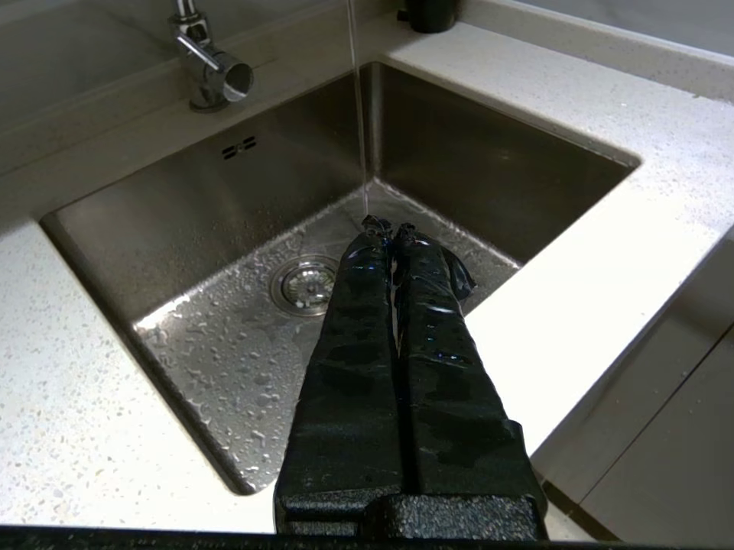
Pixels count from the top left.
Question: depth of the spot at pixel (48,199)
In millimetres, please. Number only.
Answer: 490

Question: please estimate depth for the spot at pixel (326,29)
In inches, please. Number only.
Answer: 29.0

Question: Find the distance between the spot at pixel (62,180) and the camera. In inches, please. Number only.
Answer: 20.1

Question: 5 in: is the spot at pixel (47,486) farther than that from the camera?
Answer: Yes.

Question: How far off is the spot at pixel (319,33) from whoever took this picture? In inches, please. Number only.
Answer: 28.9

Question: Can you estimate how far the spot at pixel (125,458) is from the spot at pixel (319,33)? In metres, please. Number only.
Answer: 0.645

